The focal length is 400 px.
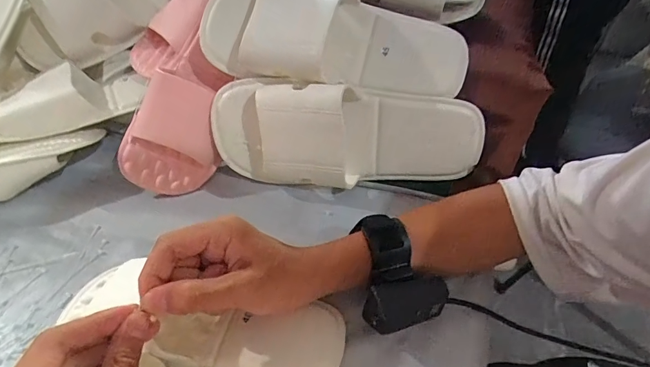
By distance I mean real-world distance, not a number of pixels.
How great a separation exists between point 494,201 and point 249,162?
0.842 ft

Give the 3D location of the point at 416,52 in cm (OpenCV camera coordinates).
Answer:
(10.0, -14.5, 44.1)

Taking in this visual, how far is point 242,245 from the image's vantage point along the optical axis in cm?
28.9

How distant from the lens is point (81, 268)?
385mm

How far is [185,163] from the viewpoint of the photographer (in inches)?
18.10

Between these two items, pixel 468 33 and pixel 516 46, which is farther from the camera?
pixel 468 33

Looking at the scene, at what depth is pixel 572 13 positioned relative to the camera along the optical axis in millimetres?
779

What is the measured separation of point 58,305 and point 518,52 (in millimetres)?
552

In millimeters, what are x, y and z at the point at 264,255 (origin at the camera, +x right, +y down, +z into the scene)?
(-44, 52, 292)

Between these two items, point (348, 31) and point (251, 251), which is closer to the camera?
point (251, 251)

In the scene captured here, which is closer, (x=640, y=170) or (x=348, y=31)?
(x=640, y=170)

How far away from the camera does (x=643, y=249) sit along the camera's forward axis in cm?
29.6

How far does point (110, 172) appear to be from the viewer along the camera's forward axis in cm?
47.1

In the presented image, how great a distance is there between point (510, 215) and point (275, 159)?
23.4cm

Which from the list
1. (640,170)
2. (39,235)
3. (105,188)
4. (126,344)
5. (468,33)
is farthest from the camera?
(468,33)

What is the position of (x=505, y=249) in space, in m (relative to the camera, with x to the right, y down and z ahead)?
(0.168, 0.061, 0.371)

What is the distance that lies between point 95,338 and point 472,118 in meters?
0.38

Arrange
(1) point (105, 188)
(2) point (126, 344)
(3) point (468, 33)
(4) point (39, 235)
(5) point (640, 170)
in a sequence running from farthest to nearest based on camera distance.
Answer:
(3) point (468, 33), (1) point (105, 188), (4) point (39, 235), (5) point (640, 170), (2) point (126, 344)

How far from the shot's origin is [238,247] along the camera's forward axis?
0.945 ft

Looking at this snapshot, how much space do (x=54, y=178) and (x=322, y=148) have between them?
327 mm

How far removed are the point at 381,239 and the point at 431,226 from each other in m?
0.06

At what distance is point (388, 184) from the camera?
17.97 inches

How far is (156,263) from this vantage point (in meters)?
0.26
